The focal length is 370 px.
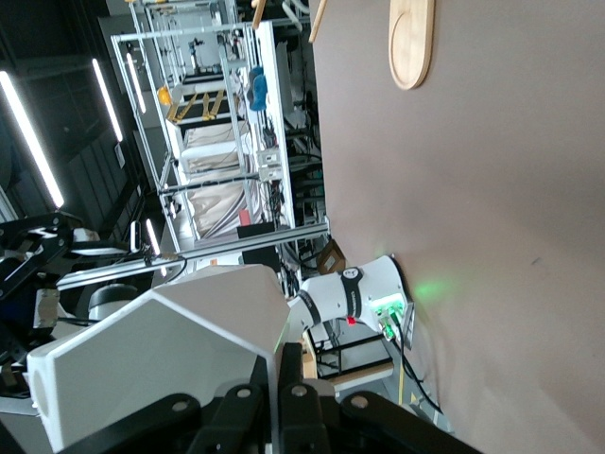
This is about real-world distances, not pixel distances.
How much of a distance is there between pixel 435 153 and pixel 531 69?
0.246m

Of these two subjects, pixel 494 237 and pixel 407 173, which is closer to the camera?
pixel 494 237

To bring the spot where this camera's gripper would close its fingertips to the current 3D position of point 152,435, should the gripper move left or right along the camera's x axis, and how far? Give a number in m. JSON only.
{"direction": "left", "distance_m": 0.030}

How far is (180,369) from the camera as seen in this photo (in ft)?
0.573

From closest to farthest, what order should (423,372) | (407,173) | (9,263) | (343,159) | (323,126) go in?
(9,263) → (407,173) → (423,372) → (343,159) → (323,126)

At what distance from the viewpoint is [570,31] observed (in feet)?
1.204

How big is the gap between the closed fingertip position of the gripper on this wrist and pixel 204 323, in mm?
46

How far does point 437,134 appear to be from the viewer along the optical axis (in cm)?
64.3

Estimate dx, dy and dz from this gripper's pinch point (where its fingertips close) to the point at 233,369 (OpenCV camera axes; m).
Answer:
(-0.027, 0.014, 0.028)

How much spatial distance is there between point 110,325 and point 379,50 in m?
0.815

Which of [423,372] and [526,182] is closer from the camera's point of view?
[526,182]

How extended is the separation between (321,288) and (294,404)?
80.7 cm

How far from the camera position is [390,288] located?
91.3 centimetres

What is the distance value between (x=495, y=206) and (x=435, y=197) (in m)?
0.169

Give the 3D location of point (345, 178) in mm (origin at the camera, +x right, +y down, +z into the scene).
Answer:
(138, -171, 1247)

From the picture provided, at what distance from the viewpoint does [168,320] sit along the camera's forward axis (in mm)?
171

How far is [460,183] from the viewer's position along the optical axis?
0.602 metres

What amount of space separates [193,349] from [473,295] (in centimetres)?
57.3

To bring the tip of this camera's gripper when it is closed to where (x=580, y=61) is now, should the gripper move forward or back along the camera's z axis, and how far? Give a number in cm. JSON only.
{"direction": "forward", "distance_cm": 19.8}

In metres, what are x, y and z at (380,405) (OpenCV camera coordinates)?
(0.022, 0.052, 0.108)

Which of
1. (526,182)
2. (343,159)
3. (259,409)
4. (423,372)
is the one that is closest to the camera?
(259,409)

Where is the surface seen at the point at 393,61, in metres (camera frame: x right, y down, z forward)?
(0.175, -0.329, 0.719)

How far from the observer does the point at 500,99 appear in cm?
47.7

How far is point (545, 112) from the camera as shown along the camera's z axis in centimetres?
41.3

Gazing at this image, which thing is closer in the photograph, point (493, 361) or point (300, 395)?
point (300, 395)

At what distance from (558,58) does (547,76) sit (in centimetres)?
2.0

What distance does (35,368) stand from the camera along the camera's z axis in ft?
0.464
